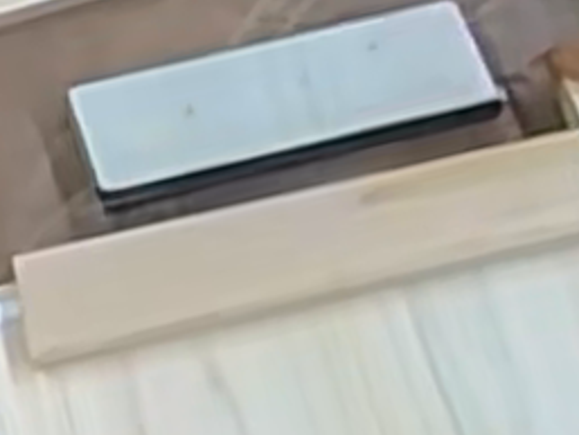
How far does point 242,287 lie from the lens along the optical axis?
430 mm

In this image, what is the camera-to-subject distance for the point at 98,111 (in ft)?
1.468

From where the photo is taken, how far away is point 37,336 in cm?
42.1

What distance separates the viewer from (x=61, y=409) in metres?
0.422

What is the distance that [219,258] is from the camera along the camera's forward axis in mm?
431

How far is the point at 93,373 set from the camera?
426mm

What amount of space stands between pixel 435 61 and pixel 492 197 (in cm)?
4.3

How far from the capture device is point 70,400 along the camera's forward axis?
42.3cm

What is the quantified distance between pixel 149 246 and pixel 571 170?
0.112m

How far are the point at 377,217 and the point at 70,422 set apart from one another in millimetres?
94

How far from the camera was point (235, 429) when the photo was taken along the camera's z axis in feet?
1.392

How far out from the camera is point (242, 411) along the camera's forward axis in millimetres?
426

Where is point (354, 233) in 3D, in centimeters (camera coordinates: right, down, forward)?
(1.7, 0.4, 43.8)

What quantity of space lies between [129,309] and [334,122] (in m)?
0.077

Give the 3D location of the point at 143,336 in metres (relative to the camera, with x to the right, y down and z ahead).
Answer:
(-0.037, 0.030, 0.425)

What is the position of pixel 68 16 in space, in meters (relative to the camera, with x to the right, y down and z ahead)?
(-0.062, -0.057, 0.472)
